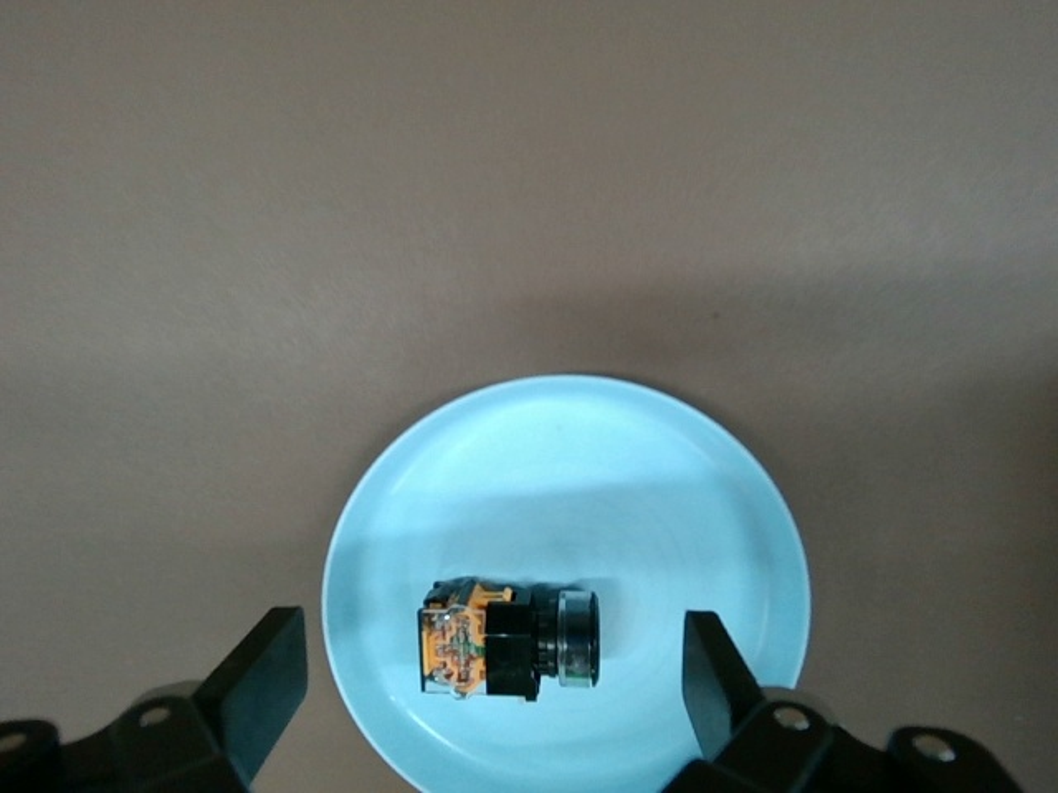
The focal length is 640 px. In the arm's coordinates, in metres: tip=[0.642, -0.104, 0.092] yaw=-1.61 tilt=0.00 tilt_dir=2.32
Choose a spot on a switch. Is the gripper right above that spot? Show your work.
Switch: pixel (505, 638)
Where the gripper would land: (509, 538)
Gap right in the picture ≈ -0.001 m
Gap up in the picture ≈ -0.029 m
Picture right, in the arm's axes = (cos(yaw), sin(yaw)) = (cos(-1.61), sin(-1.61)) = (-0.039, -0.999)
Picture up, in the arm's axes = (-sin(yaw), cos(yaw)) = (0.999, -0.039)
Move = gap right × picture right + gap up × picture up = -0.001 × (-0.039, -0.999) + (-0.029) × (0.999, -0.039) = (-0.029, 0.002) m
New position = tip + move = (0.642, -0.104) + (-0.029, 0.002) = (0.613, -0.102) m
Length of the move = √((-0.029)² + 0.002²) = 0.029 m
Lined up (within 0.02 m)? 0.029 ≥ 0.02, so no
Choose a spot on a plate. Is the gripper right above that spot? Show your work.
Plate: pixel (562, 465)
Where the gripper would land: (509, 538)
Gap right in the picture ≈ 0.022 m
Gap up in the picture ≈ 0.030 m
Picture right, in the arm's axes = (cos(yaw), sin(yaw)) = (cos(-1.61), sin(-1.61)) = (-0.039, -0.999)
Picture up, in the arm's axes = (-sin(yaw), cos(yaw)) = (0.999, -0.039)
Move = gap right × picture right + gap up × picture up = 0.022 × (-0.039, -0.999) + 0.030 × (0.999, -0.039) = (0.029, -0.023) m
New position = tip + move = (0.642, -0.104) + (0.029, -0.023) = (0.671, -0.127) m
Length of the move = √(0.029² + (-0.023)²) = 0.037 m
Lined up (within 0.02 m)? 0.037 ≥ 0.02, so no
